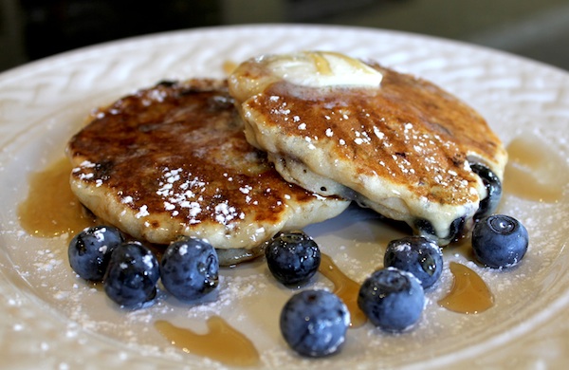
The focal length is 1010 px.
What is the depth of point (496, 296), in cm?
23.8
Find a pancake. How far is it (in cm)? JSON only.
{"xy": [186, 172], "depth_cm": 25.4}
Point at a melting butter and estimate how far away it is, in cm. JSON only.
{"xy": [323, 70], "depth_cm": 26.9}
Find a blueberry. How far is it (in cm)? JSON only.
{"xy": [315, 323], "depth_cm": 21.5}
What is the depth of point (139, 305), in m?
0.23
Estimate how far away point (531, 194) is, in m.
0.28
